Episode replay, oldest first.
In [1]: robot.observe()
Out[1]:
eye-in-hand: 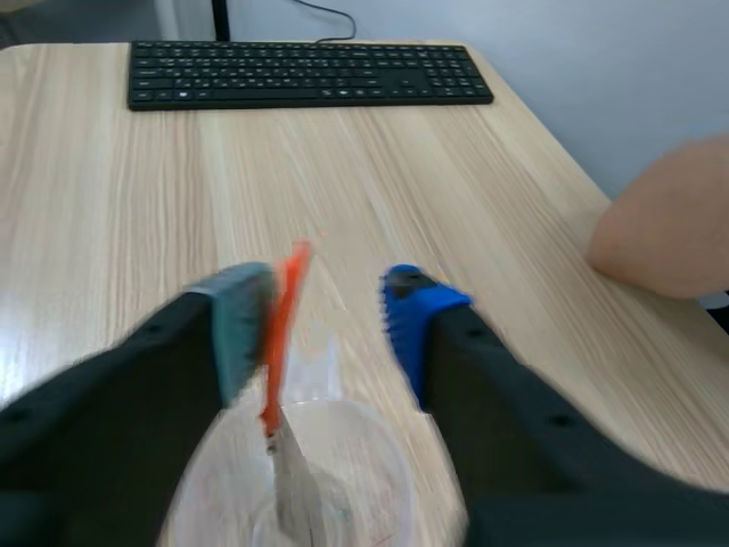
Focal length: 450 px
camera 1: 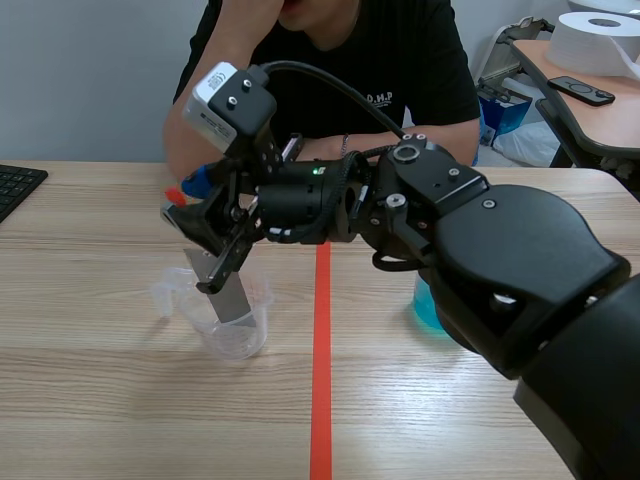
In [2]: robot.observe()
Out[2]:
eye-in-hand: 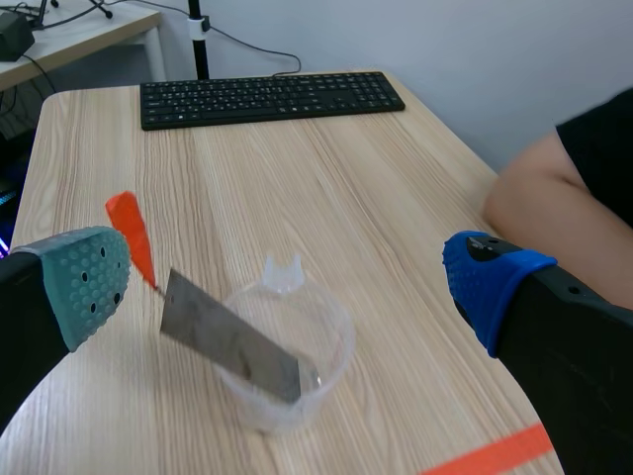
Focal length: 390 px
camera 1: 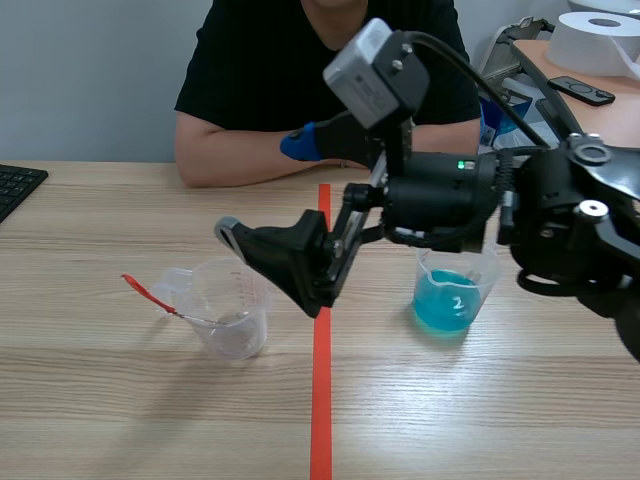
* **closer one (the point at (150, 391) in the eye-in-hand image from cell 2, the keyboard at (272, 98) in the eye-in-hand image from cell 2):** point at (150, 391) in the eye-in-hand image from cell 2
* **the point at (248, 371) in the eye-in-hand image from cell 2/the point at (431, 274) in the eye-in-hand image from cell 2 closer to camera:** point at (248, 371) in the eye-in-hand image from cell 2
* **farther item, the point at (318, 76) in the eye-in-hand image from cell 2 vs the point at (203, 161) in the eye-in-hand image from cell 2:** point at (318, 76) in the eye-in-hand image from cell 2
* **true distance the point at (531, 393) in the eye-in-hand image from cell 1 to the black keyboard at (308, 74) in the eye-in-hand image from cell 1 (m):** 0.517
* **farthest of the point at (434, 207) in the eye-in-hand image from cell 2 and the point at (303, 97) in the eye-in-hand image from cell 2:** point at (303, 97) in the eye-in-hand image from cell 2
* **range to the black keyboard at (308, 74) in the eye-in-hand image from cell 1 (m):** 0.513
